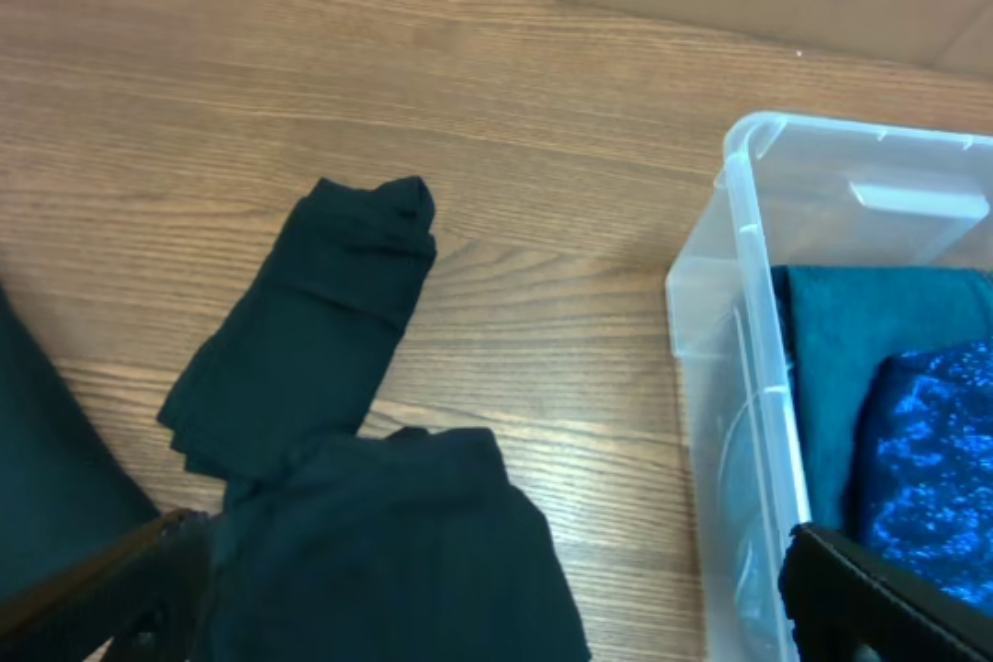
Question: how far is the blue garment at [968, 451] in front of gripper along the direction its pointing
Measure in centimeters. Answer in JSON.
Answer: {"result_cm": 17.1}

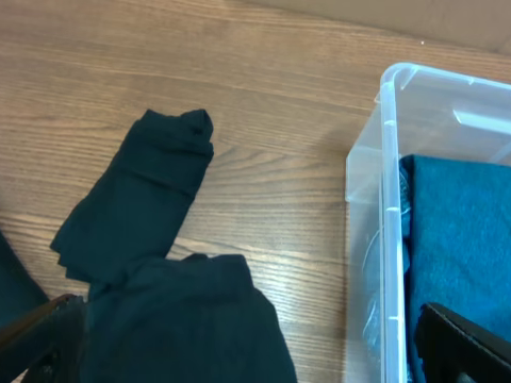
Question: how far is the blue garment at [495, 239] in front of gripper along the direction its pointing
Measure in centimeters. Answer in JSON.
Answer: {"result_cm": 21.5}

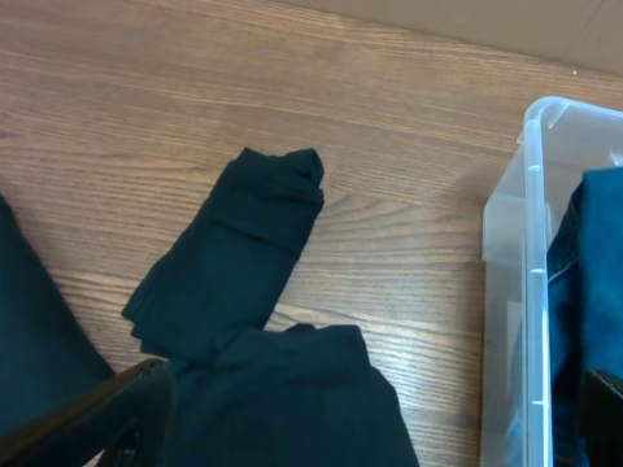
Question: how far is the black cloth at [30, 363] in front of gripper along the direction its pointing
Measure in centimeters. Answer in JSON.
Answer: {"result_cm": 14.1}

